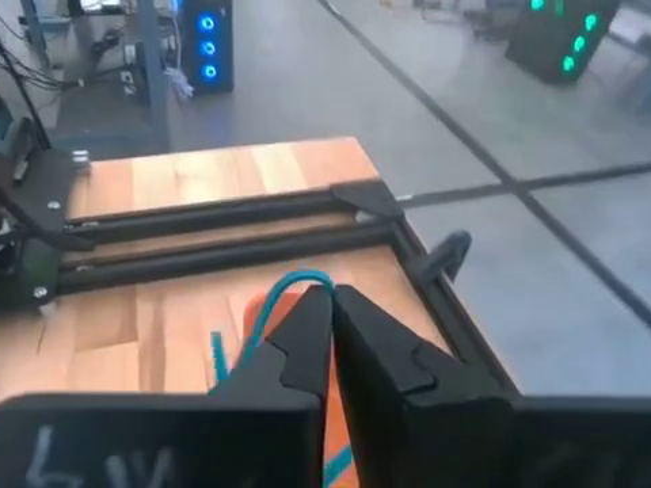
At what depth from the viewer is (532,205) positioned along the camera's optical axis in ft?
6.220

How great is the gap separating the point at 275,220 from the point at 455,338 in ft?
0.635

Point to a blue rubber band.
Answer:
(301, 275)

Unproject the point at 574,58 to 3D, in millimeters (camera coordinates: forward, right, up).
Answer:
(2864, 1537, 1151)

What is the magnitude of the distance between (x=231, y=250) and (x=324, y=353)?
32.8 centimetres

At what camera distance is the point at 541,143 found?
230.0cm

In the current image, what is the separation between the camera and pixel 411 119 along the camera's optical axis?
7.664 feet

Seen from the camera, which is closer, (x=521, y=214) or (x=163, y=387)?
(x=163, y=387)

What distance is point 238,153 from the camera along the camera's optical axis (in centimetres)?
52.0

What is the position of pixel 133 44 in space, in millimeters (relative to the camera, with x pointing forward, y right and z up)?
(2113, -964, 1005)

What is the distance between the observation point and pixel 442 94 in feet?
8.540

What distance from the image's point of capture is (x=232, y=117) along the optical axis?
217.1cm

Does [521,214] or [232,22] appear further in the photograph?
[232,22]

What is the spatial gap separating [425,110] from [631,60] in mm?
1828

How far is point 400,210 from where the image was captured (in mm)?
438

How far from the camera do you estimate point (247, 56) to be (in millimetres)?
2721

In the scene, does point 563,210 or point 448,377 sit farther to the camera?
point 563,210

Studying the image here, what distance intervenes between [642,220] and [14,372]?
219.7 centimetres
